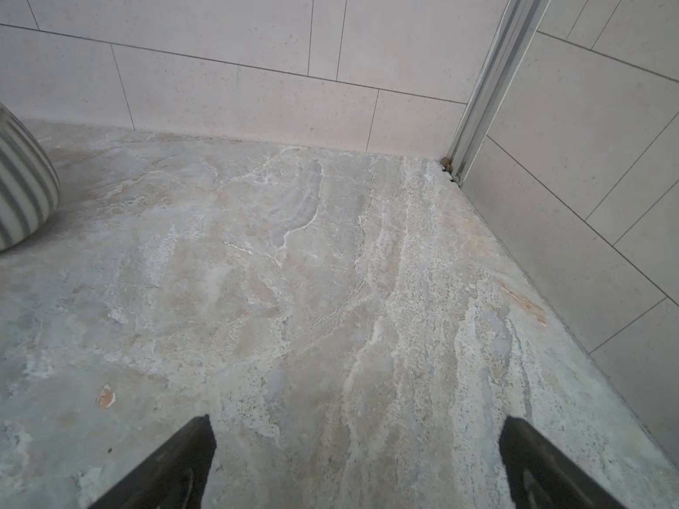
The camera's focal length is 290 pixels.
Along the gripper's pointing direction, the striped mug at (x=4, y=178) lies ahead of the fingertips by 12.1cm.
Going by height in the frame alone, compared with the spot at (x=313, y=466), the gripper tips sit higher.
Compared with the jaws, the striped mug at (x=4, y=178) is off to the left.
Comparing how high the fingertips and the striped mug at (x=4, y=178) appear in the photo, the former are lower.
